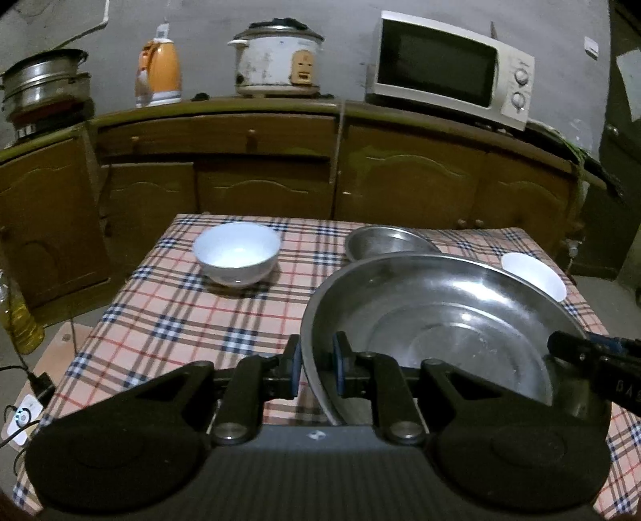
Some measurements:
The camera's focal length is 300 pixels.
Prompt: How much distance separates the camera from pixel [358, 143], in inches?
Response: 26.3 inches

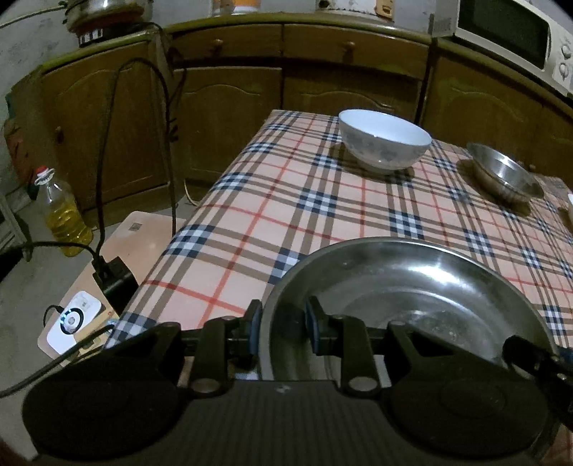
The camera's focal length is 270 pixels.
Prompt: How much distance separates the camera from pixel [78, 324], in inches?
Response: 10.2 inches

